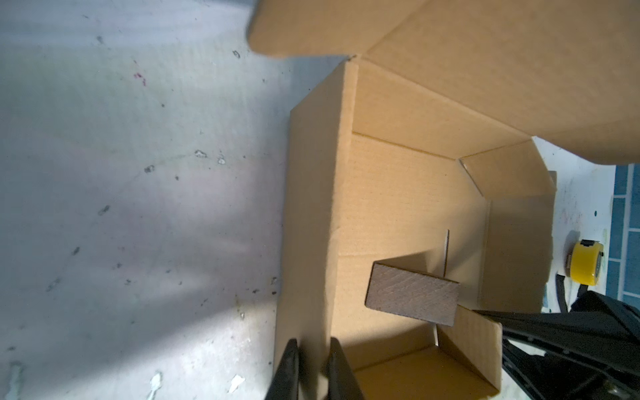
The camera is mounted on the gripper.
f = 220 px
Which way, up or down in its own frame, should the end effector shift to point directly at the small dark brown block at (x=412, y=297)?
down
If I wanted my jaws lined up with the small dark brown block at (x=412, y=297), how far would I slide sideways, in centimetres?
right by 7.2
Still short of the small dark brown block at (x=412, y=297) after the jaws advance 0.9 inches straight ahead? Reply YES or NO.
YES
